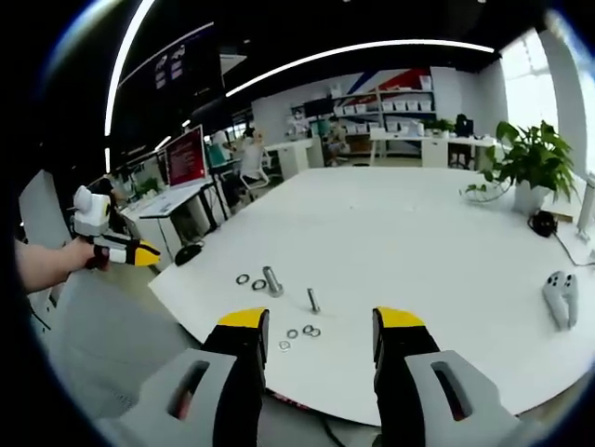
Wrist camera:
The stud seen at x=313, y=300 appears at a camera distance of 0.31 meters.
In the real scene, pixel x=370, y=107 and the stud seen at x=313, y=300 are separated by 5.46 meters, point to point.
The camera depth at pixel x=227, y=235 is 0.66 meters.
Between pixel x=350, y=169 and pixel x=370, y=107, the lens is nearest to pixel x=350, y=169.
The estimated depth of pixel x=447, y=136 from the camera is 2.40 meters.
Seen from the camera, pixel x=252, y=85 lies at a depth of 4.62 meters.
The range from the camera to pixel x=331, y=77 is 4.40 meters.
